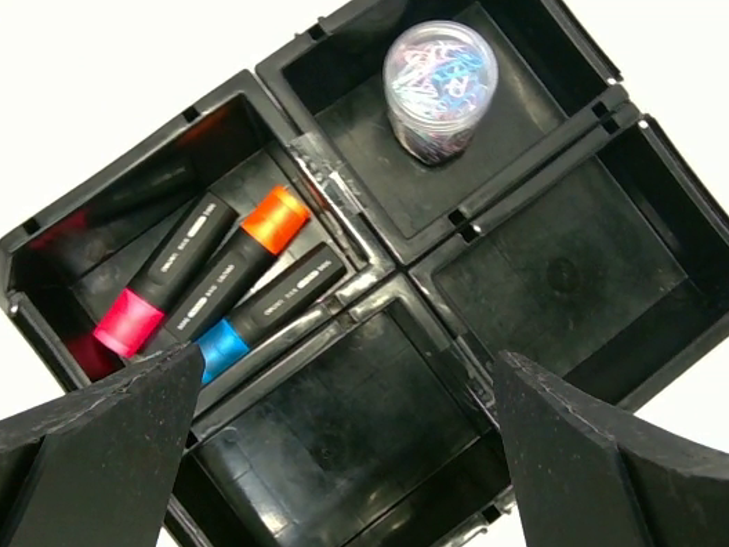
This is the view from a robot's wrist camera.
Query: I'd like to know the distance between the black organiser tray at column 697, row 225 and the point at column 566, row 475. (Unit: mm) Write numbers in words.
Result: two hundred seventy-one millimetres
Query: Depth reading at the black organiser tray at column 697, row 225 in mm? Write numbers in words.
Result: three hundred seven millimetres
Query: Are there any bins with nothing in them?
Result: Yes, some of the bins are empty.
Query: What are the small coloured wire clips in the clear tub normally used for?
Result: Holding sheets of paper together
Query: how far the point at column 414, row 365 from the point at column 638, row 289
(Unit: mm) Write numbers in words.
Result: one hundred forty-seven millimetres
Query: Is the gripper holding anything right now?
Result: No, the jaws are open with nothing gripped between them.
